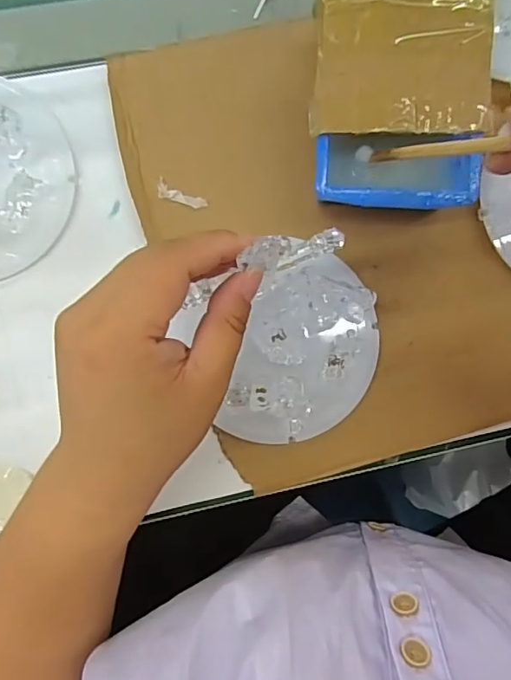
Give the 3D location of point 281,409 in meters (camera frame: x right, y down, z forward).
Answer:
(0.017, 0.044, 0.327)

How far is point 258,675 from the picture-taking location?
8.02 inches

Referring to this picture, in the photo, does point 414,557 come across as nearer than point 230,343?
No

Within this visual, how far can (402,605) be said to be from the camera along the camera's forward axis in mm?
237

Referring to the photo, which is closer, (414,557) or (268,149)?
(414,557)

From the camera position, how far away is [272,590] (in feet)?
0.825

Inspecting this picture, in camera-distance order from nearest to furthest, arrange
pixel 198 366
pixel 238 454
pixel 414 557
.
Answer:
pixel 198 366, pixel 414 557, pixel 238 454

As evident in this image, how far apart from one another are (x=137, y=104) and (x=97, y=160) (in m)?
0.044

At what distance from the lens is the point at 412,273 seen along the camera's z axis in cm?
34.4

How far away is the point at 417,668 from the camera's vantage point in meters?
0.210

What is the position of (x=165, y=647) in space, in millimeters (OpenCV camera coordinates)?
(-40, 138, 231)

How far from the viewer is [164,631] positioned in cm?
24.5

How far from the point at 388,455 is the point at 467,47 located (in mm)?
248

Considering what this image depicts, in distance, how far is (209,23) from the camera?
1.194 ft

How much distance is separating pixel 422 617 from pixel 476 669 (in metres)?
0.032

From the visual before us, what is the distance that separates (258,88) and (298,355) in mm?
182

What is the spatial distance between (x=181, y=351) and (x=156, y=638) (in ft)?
0.451

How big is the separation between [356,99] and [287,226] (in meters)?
0.089

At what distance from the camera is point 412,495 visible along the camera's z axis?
990mm

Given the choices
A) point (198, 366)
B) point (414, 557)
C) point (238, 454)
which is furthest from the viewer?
point (238, 454)

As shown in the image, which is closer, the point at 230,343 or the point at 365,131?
the point at 230,343

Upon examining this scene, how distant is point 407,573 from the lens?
0.855 feet

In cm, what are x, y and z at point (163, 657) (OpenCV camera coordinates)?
(-4.0, 13.9, 22.4)
